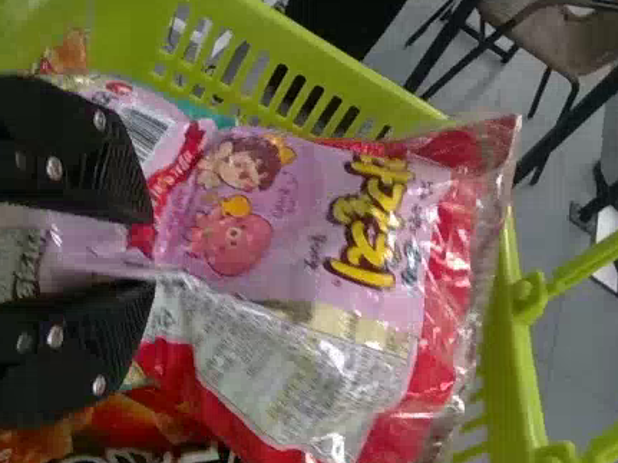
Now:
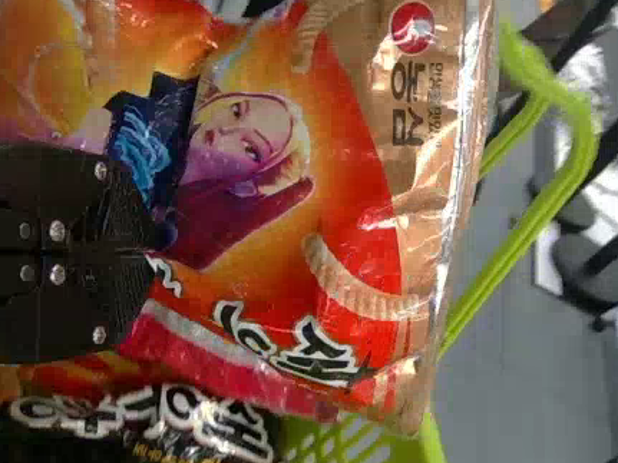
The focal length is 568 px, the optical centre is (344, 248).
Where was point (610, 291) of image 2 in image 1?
out of view
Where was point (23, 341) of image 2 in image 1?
on the gripper
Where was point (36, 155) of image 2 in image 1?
on the gripper
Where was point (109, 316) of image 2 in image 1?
on the gripper
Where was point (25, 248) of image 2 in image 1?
on the gripper
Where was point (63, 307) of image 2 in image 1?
on the gripper
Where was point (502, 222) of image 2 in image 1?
[562, 208]
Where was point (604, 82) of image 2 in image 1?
out of view
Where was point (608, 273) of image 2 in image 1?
out of view
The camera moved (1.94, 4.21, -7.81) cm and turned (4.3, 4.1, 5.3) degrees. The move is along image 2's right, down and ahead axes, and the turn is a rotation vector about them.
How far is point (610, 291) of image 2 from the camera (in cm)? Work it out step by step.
Match in image 1: out of view, so can't triangulate
Depth ~ 200.1 cm
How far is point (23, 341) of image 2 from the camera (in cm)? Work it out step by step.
Match in image 1: it moves with the camera, so can't triangulate
Depth ~ 11.8 cm
